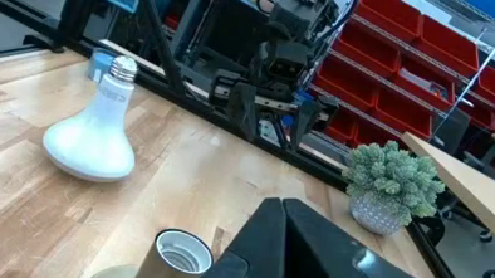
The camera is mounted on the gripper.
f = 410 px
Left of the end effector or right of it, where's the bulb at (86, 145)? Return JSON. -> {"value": "left"}
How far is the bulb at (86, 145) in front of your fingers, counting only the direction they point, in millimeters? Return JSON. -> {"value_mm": 267}
